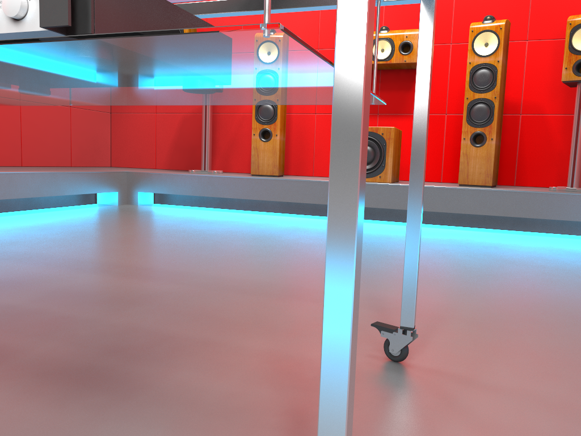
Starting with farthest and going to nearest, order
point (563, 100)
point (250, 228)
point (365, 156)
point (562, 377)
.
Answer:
point (563, 100), point (250, 228), point (562, 377), point (365, 156)

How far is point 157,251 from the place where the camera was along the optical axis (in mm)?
1963

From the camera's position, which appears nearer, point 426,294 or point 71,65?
point 71,65

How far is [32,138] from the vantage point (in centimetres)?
388

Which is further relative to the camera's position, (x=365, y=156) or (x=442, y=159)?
(x=442, y=159)

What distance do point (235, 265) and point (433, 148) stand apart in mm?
2444

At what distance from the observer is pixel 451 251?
2.21 metres

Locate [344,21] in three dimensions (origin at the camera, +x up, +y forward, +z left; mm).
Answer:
(149, 383, -41)

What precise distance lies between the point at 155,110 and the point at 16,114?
1151 millimetres

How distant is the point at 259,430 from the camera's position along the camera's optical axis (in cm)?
69

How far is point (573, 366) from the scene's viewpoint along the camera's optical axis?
3.14ft

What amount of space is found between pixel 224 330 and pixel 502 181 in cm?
304

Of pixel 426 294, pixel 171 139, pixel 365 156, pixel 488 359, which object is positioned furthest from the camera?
pixel 171 139

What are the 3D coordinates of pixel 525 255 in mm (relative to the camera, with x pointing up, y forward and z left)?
(-163, 2174, -1014)

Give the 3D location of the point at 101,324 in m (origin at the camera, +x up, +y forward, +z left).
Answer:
(-0.23, 1.09, 0.41)

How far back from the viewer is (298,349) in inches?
38.9

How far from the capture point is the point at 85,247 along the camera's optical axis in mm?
1991

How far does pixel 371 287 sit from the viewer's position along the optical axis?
1.51 meters

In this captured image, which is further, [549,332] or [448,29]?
[448,29]

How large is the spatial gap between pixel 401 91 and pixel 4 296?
10.4ft

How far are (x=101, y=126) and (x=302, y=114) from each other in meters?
1.89

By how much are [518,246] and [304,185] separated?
1.36 m

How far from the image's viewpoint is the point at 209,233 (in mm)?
2473
